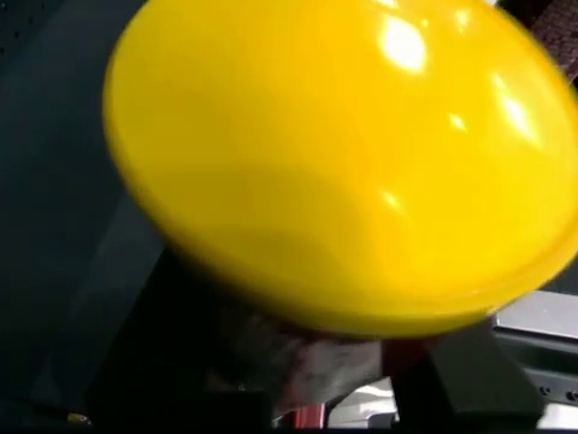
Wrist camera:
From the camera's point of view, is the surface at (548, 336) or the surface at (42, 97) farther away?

surface at (548, 336)

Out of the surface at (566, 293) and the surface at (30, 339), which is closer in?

surface at (30, 339)

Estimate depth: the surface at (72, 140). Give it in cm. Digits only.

29

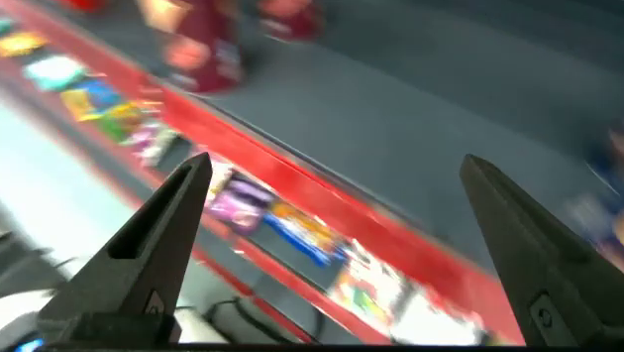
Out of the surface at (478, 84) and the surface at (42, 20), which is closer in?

surface at (478, 84)

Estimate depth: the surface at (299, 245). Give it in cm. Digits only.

65

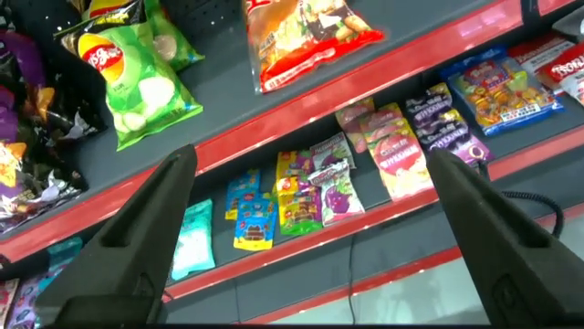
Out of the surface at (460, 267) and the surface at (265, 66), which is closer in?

surface at (265, 66)

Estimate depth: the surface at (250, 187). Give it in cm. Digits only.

88

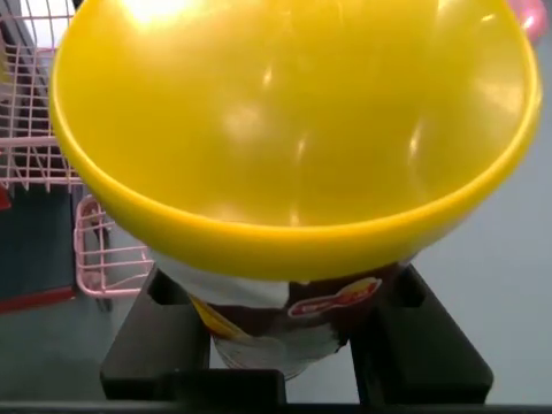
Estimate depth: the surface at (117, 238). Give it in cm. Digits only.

100

